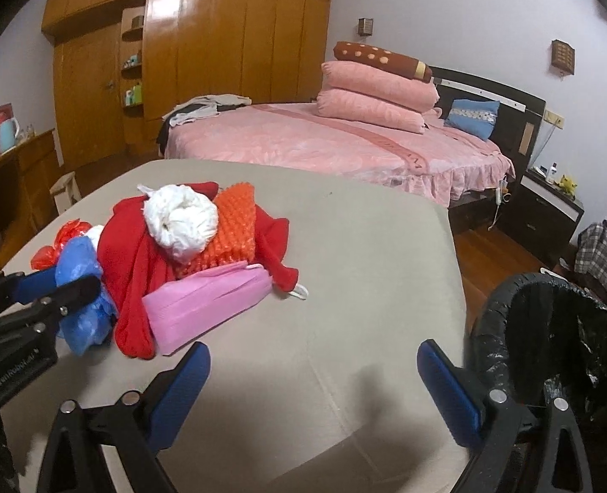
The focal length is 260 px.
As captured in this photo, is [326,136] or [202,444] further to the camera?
[326,136]

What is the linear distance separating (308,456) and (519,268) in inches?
60.75

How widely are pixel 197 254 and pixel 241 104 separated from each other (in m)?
1.864

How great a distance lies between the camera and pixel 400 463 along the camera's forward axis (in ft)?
0.303

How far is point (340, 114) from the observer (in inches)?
48.79

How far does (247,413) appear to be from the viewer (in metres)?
0.118

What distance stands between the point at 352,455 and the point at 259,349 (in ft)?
0.281

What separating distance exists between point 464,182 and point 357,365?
46.32 inches

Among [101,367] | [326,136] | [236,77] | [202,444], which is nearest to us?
[202,444]

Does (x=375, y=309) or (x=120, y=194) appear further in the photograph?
(x=120, y=194)

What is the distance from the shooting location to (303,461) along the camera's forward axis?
0.097m

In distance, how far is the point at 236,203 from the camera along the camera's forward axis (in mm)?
223

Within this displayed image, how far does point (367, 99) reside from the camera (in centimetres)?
118.1

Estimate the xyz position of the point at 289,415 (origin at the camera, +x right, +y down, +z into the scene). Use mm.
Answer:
(-9, 90, 118)

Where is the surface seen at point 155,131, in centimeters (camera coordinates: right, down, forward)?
(-169.0, -135.0, 241.0)

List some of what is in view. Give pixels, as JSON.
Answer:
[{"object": "black bin", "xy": [567, 331]}]

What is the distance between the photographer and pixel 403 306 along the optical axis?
187 mm

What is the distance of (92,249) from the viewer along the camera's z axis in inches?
5.49
